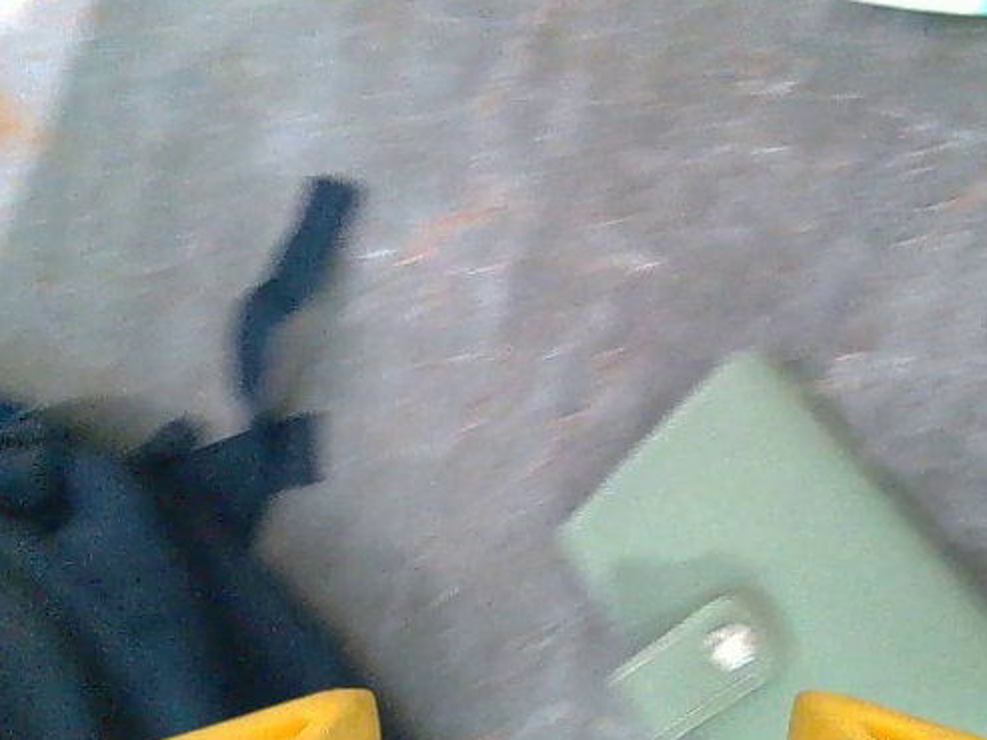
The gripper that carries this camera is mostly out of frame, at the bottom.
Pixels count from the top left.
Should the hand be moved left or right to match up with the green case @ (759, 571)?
Pretty sure it's right.
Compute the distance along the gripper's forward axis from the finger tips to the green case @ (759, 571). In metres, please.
That'd be 0.093 metres.
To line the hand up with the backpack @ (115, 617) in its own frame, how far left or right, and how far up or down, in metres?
To center the backpack @ (115, 617) on the tool axis, the gripper moves 0.143 metres left and 0.081 metres down.
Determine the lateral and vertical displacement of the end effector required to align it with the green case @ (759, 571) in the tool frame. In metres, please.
It's 0.044 metres right and 0.044 metres down in the gripper's frame.
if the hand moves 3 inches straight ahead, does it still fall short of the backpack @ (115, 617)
Yes.
